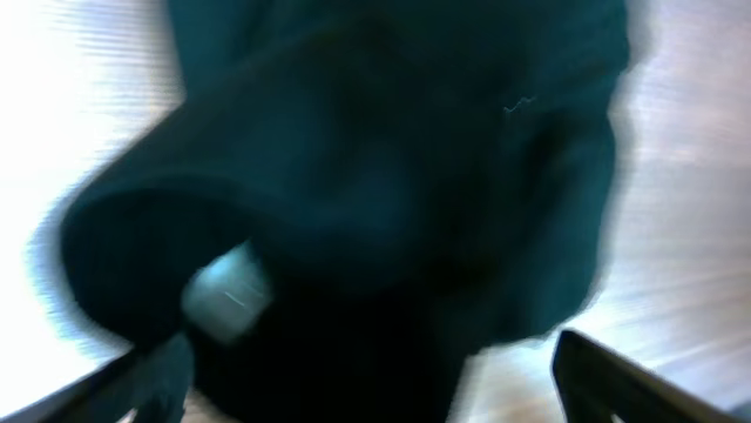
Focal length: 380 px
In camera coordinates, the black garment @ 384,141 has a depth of 0.189 m.
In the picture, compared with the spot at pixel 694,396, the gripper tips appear higher.
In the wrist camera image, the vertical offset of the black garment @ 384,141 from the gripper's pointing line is 0.021 m up.
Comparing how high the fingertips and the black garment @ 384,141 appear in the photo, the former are lower.
